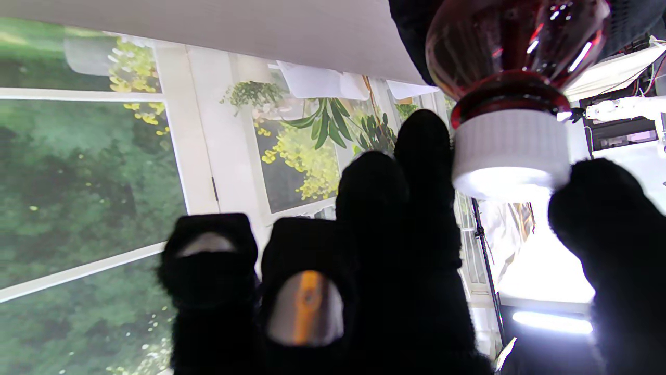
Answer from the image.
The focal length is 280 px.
Weighing the spot at pixel (311, 135) against the spot at pixel (105, 294) for camera distance, the nearer is the spot at pixel (105, 294).
The camera is separated from the spot at pixel (365, 68) by 695 millimetres.
From where the picture was taken, the spot at pixel (596, 196) is about 83 millimetres away.
